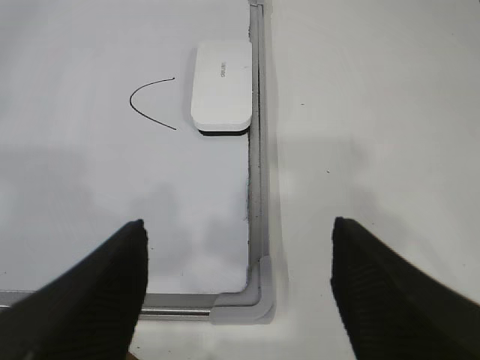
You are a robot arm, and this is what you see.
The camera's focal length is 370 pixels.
For a 10 centimeters opening, is the eraser narrow enough? Write 1 for yes and 0 for no. Answer: 1
How far is the eraser from where the picture was taken? Answer: 38.4 centimeters from the camera.
